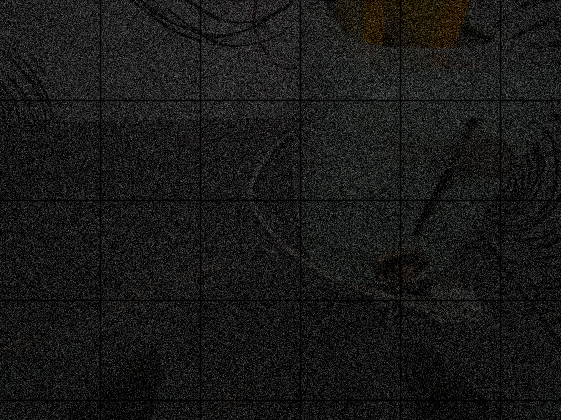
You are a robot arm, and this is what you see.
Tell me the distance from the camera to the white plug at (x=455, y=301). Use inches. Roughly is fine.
Relative to the camera, the white plug at (x=455, y=301) sits at a depth of 7 inches.
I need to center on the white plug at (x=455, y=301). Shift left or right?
For alignment with the white plug at (x=455, y=301), the direction of travel is right.
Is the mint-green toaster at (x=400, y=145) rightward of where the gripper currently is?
yes
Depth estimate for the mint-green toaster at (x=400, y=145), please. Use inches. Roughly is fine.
In camera coordinates, the mint-green toaster at (x=400, y=145) has a depth of 5 inches.
